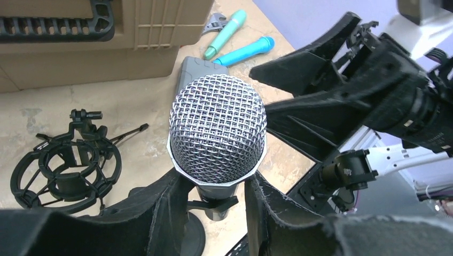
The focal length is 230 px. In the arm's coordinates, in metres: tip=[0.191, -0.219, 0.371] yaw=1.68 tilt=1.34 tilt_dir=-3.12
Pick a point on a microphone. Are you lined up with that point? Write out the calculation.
Microphone: at (216, 145)
Going straight down, the gripper lands at: (217, 167)
Offset right in the picture ≈ -0.020 m
Offset up in the picture ≈ -0.013 m, after correcting for the viewing angle (in raw pixels, the point is above the landing spot)
Picture right, in the arm's axes = (cos(yaw), sin(yaw)) = (cos(1.68), sin(1.68)) = (-0.109, 0.994)
Picture up, in the arm's axes = (-sin(yaw), cos(yaw)) = (-0.994, -0.109)
Move = offset right × picture right + offset up × picture up = -0.020 × (-0.109, 0.994) + (-0.013) × (-0.994, -0.109) = (0.015, -0.018) m
Target = tip + move = (0.191, -0.219) + (0.015, -0.018) = (0.206, -0.237) m
Length of the move = √(0.015² + (-0.018)²) = 0.023 m
Lined up (within 0.02 m)? 0.023 ≥ 0.02, so no
